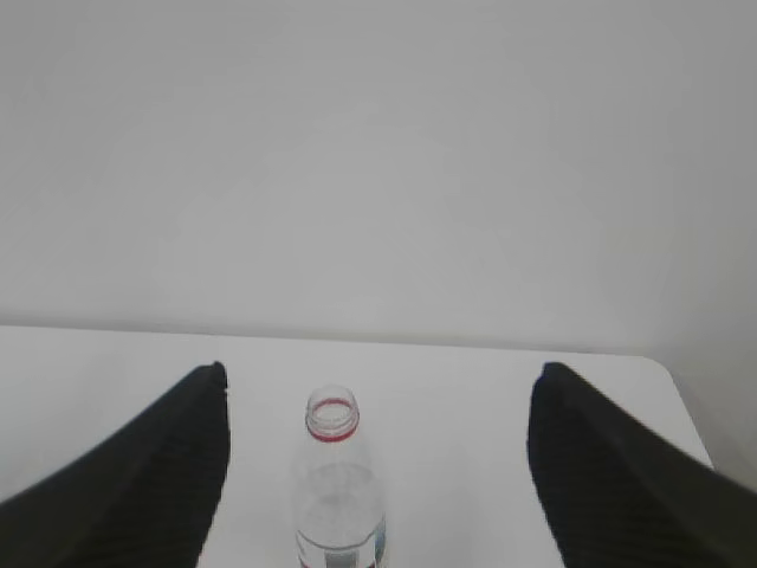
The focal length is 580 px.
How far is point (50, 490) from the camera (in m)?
0.074
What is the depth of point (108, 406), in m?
0.619
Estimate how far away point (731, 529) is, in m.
0.066
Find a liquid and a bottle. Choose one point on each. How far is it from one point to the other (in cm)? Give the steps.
Liquid: at (340, 523), depth ≈ 36.0 cm
Bottle: at (337, 496), depth ≈ 35.2 cm
Gap in the image plane ≈ 2.0 cm
Depth gap = 36.0 - 35.2 = 0.8 cm
Straight-line distance = sqrt(gap in the image plane^2 + depth gap^2) = sqrt(2.0^2 + 0.8^2) = 2.2 cm
